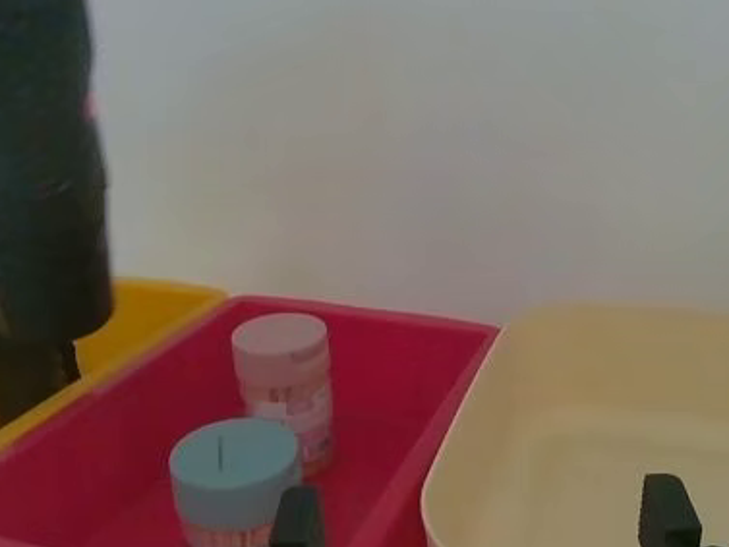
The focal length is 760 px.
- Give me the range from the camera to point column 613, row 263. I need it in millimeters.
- 474 millimeters.
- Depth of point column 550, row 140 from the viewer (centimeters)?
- 46.4 centimeters.
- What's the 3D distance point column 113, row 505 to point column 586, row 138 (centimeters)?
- 33.3 centimeters.
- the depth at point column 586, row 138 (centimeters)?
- 45.4 centimeters.
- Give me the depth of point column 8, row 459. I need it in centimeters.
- 32.8 centimeters.
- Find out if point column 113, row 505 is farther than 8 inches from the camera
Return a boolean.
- True
